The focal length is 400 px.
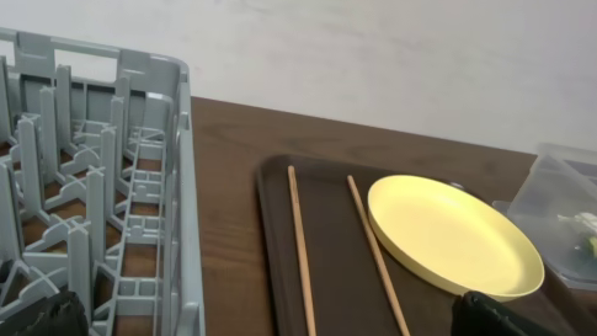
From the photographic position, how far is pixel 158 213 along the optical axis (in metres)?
0.344

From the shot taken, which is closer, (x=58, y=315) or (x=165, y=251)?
(x=58, y=315)

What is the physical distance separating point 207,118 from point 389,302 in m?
0.335

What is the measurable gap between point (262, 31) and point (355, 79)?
160mm

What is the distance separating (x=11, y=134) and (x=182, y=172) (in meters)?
0.243

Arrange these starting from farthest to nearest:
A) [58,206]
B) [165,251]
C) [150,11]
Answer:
[150,11] > [58,206] > [165,251]

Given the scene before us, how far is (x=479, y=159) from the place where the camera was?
67.1 centimetres

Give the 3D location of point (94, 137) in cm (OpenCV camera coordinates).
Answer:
(-21.1, -3.2, 39.7)

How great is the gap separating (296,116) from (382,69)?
149 mm

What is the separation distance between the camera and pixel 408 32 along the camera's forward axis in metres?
0.602

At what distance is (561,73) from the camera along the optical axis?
687 mm

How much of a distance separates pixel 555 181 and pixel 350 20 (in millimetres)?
328

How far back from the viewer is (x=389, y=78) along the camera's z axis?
2.080 feet

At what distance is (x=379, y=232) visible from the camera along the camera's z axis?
401 mm

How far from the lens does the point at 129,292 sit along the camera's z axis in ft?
0.869

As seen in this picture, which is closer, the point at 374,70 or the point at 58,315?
the point at 58,315

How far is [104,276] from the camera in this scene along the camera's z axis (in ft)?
0.872

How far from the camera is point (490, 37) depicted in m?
0.631

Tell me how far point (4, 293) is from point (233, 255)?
0.164m

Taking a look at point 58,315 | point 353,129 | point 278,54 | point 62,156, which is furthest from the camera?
point 353,129

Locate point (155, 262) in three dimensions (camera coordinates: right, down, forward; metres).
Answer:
(-0.112, 0.074, 0.302)

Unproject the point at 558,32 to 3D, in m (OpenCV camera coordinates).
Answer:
(0.398, -0.208, 0.647)

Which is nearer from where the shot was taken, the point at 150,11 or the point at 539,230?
the point at 539,230
